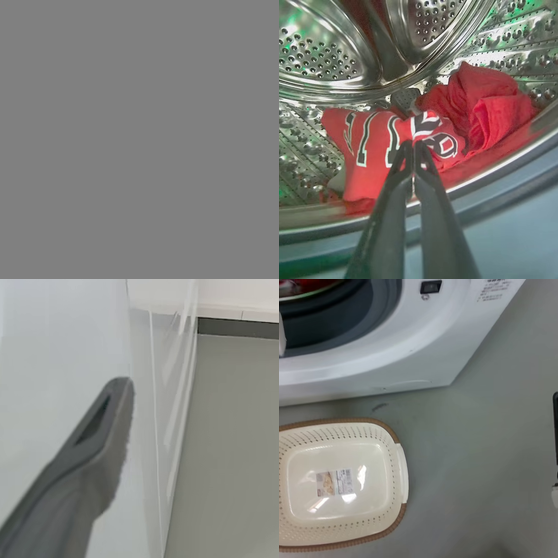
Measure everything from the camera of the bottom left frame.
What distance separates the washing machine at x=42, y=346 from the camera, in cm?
25.9
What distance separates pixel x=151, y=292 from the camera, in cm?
29.5
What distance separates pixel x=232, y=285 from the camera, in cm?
83.3
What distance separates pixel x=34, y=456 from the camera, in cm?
34.2
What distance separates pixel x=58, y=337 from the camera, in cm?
25.2
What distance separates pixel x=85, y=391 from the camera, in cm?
28.1
